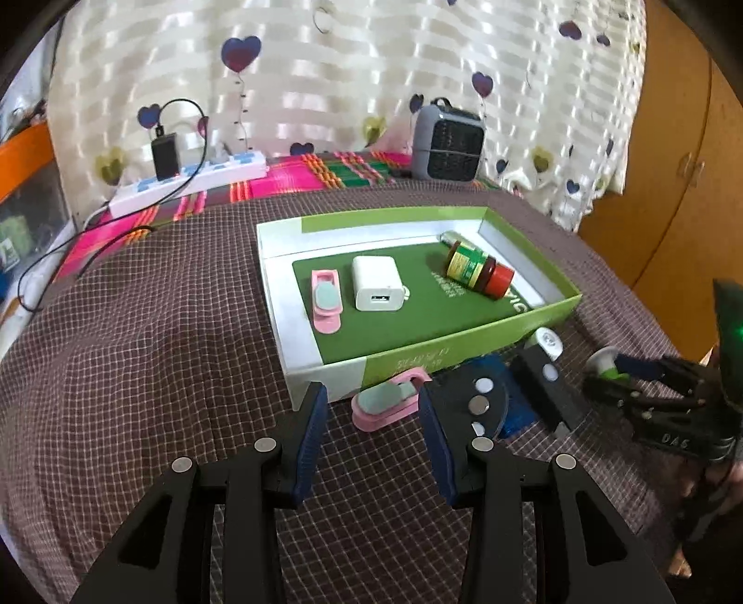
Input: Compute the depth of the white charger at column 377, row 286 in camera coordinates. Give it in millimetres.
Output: 188 mm
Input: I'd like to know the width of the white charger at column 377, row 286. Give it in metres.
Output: 0.033 m
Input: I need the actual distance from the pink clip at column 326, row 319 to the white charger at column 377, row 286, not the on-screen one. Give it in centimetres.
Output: 4.0 cm
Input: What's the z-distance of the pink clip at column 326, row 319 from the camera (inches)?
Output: 7.3 in
